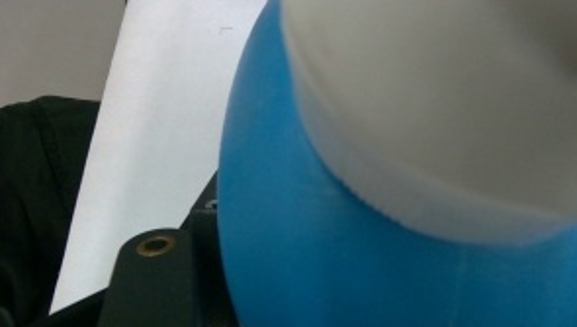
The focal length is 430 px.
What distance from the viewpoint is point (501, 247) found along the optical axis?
5.9 cm

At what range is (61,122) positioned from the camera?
1.188 ft

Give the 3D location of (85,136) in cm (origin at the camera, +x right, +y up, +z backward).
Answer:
(-16.0, 2.2, -35.7)

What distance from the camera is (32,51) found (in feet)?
3.329

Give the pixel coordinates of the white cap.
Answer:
(513, 57)

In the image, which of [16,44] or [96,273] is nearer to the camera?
[96,273]

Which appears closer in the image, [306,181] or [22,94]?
[306,181]

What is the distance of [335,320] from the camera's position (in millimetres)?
62

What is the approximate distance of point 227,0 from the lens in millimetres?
256

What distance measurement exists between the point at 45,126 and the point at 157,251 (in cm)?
32.8

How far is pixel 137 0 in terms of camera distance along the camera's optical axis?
26.1 centimetres

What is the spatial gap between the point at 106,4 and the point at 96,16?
3.8 cm

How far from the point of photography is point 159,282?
6.9 cm

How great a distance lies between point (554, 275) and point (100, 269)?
7.82 inches

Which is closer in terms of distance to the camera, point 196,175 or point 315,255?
point 315,255

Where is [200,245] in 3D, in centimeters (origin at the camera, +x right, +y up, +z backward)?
(-1.6, -1.5, -8.1)

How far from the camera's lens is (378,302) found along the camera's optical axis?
0.060 meters

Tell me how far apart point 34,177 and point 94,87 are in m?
0.700
